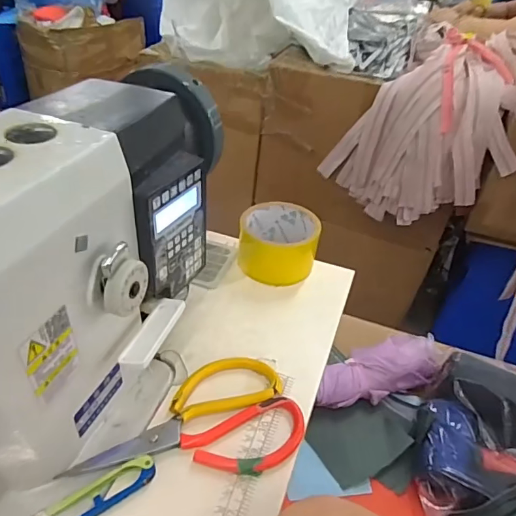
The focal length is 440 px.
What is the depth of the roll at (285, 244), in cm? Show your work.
Opposite edges: (279, 201), (279, 286)
Actual size ≈ 10.1 cm
Size in the image = 286 - 201 = 85 px
Depth = focal length × actual size / size in the image = 440 × 10.1 / 85 = 52.3 cm
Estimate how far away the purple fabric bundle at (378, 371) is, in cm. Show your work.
Opposite edges: (315, 400), (438, 351)
Actual size ≈ 19.7 cm
Size in the image = √((438 - 315)² + (400 - 351)²) = 132 px
Depth = focal length × actual size / size in the image = 440 × 19.7 / 132 = 65.7 cm
